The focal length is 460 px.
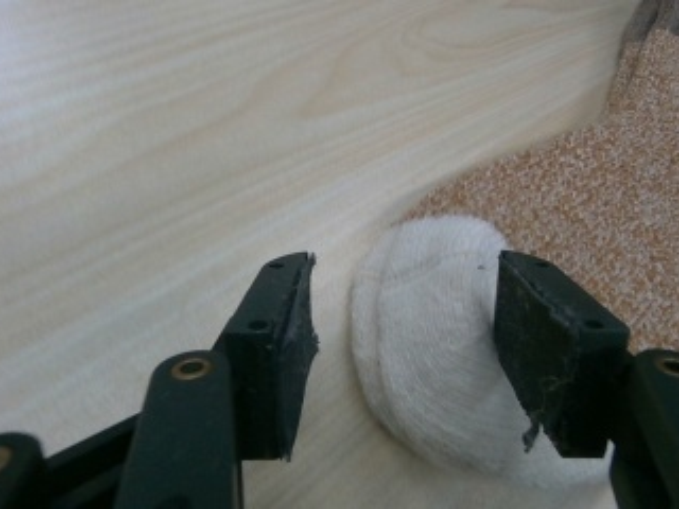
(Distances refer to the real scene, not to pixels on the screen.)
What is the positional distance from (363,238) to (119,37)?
0.121m

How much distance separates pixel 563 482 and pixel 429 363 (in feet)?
0.138

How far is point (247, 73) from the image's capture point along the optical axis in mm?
184

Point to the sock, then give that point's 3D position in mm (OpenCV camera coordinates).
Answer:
(607, 202), at (110, -21, 182)

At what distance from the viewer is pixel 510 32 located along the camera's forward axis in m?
0.248

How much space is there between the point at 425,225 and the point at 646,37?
0.707ft

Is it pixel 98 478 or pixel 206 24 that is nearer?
pixel 98 478

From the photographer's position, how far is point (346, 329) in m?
0.137

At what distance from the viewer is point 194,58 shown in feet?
0.596

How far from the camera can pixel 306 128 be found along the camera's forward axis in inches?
6.97

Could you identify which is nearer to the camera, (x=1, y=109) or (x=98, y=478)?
(x=98, y=478)

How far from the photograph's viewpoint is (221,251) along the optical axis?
0.471ft

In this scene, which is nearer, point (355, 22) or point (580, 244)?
point (580, 244)

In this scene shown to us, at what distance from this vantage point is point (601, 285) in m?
0.161

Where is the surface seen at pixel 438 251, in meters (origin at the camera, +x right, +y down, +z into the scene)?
(0.029, -0.001, 0.135)

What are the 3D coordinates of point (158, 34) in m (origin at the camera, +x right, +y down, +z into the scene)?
(-0.071, -0.086, 0.184)

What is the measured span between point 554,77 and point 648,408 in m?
0.225

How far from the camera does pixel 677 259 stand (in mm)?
173
